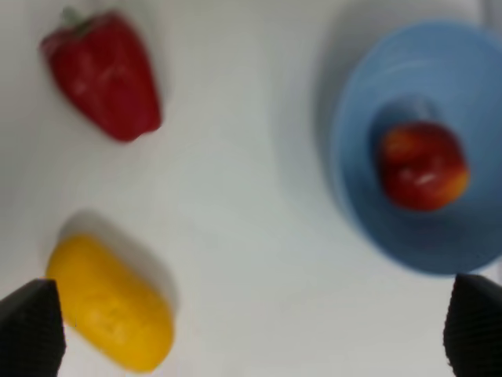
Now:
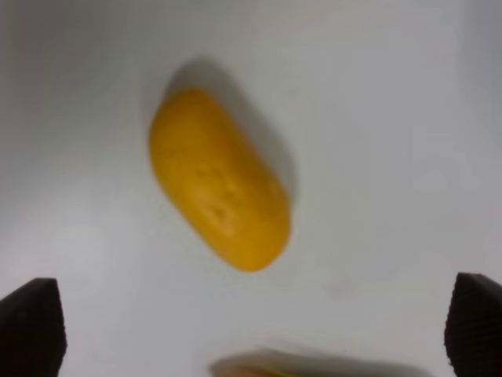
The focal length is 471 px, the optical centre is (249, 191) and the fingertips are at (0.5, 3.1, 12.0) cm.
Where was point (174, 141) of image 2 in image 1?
[67, 278]
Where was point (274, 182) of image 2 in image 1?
[153, 294]
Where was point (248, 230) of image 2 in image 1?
[134, 336]
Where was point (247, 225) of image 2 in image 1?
[133, 331]
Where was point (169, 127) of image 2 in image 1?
[62, 267]
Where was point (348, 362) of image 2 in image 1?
out of view
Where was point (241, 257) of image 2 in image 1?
[134, 359]
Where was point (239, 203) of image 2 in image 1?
[124, 316]
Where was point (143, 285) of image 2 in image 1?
out of view
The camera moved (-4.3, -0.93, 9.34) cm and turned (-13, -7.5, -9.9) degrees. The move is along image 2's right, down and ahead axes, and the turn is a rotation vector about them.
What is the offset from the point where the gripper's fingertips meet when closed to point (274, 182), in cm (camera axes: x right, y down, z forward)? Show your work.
Match in image 1: (153, 294)
Lens distortion: small
Corrected for the turn = (153, 294) rotated by (13, 7.5, 9.9) degrees = (211, 173)
Disparity in x = 211 − 274 = -63 px
Pixels from centre = 211 − 249 = -38 px
Depth = (focal length × move right − pixels from centre × move ahead) ÷ disparity = (471 × (-4.3) − (-38) × 9.34) ÷ (-63) = (-2025.3 − (-354.92)) ÷ (-63) = -1670.38 ÷ (-63) = 26.5 cm
Right of the camera = (x − centre x) × depth ÷ focal length = (274 − 249) × 26.5 ÷ 471 = 1.4 cm
Down from the camera = (y − centre y) × depth ÷ focal length = (182 − 191) × 26.5 ÷ 471 = -0.5 cm
From the fingertips = (right, down, depth) − fingertips = (1.4, -0.5, 26.5) − (0.5, 3.1, 12.0) = (0.9, -3.6, 14.5) cm
Would the fingertips close on that exact spot? no
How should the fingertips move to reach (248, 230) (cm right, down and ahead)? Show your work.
Match in image 1: (134, 336)
Lens distortion: small
Corrected for the turn = (134, 336) rotated by (13, 7.5, 9.9) degrees = (188, 208)
Disparity in x = 188 − 248 = -60 px
Pixels from centre = 188 − 249 = -61 px
Depth = (focal length × move right − pixels from centre × move ahead) ÷ disparity = (471 × (-4.3) − (-61) × 9.34) ÷ (-60) = (-2025.3 − (-569.74)) ÷ (-60) = -1455.56 ÷ (-60) = 24.3 cm
Right of the camera = (x − centre x) × depth ÷ focal length = (248 − 249) × 24.3 ÷ 471 = -0.1 cm
Down from the camera = (y − centre y) × depth ÷ focal length = (230 − 191) × 24.3 ÷ 471 = 2.0 cm
From the fingertips = (right, down, depth) − fingertips = (-0.1, 2.0, 24.3) − (0.5, 3.1, 12.0) = (-0.6, -1.1, 12.3) cm
Would the fingertips close on that exact spot? no
